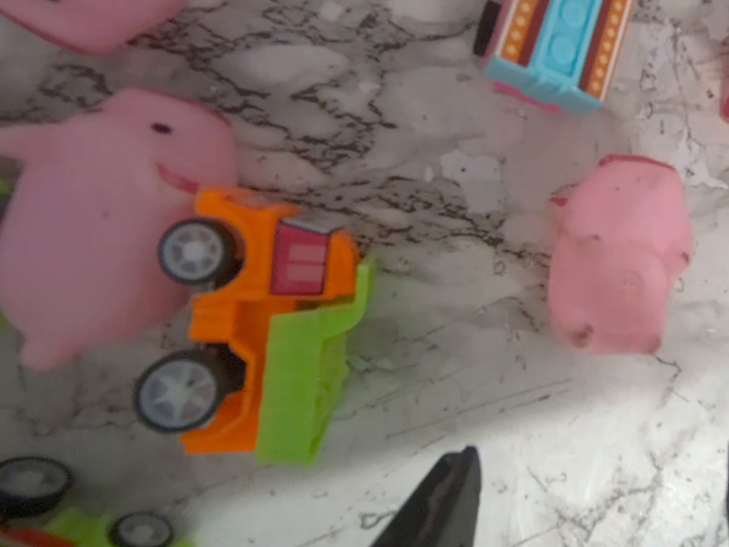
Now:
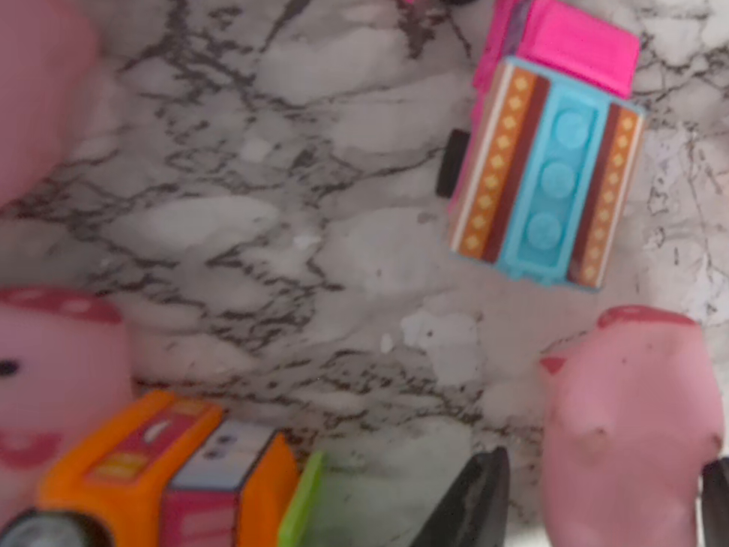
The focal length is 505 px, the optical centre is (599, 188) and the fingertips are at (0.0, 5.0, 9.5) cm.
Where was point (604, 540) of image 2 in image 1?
[593, 318]
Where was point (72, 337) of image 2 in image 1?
[203, 122]
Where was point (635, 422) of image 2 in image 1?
[623, 232]
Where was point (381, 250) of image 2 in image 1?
[426, 99]
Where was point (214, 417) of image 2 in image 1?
[298, 205]
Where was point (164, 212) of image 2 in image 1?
[259, 54]
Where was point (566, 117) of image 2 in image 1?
out of view
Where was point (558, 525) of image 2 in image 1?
[558, 307]
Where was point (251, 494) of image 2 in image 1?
[336, 243]
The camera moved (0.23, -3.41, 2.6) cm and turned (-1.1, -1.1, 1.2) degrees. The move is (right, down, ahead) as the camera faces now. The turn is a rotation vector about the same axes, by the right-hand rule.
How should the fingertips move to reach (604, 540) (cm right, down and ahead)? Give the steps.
Same point in image 1: (593, 318)
Lens distortion: small
With the camera's turn undone = (593, 318) rotated by (1.1, 1.1, -1.2) degrees = (605, 308)
Shift in y = 308 − 540 = -232 px
Pixels from centre = 308 − 188 = 120 px
Depth = (focal length × move down − pixels from centre × move ahead) ÷ shift = (505 × (-3.41) − 120 × 2.6) ÷ (-232) = (-1722.05 − 312) ÷ (-232) = -2034.05 ÷ (-232) = 8.8 cm
Right of the camera ≈ 0.1 cm
Down from the camera ≈ 5.7 cm
From the fingertips = (right, down, depth) − fingertips = (0.1, 5.7, 8.8) − (0.0, 5.0, 9.5) = (0.1, 0.7, -0.7) cm
Between the fingers? yes
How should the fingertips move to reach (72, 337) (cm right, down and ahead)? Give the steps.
Same point in image 1: (203, 122)
Lens distortion: small
With the camera's turn undone = (203, 122) rotated by (1.1, 1.1, -1.2) degrees = (216, 121)
Shift in y = 121 − 337 = -216 px
Pixels from centre = 121 − 188 = -67 px
Depth = (focal length × move down − pixels from centre × move ahead) ÷ shift = (505 × (-3.41) − (-67) × 2.6) ÷ (-216) = (-1722.05 − (-174.2)) ÷ (-216) = -1547.85 ÷ (-216) = 7.2 cm
Right of the camera = (x − centre x) × depth ÷ focal length = (72 − 599) × 7.2 ÷ 505 = -7.5 cm
Down from the camera = (y − centre y) × depth ÷ focal length = (337 − 188) × 7.2 ÷ 505 = 2.1 cm
From the fingertips = (right, down, depth) − fingertips = (-7.5, 2.1, 7.2) − (0.0, 5.0, 9.5) = (-7.5, -2.9, -2.3) cm
Between the fingers? no
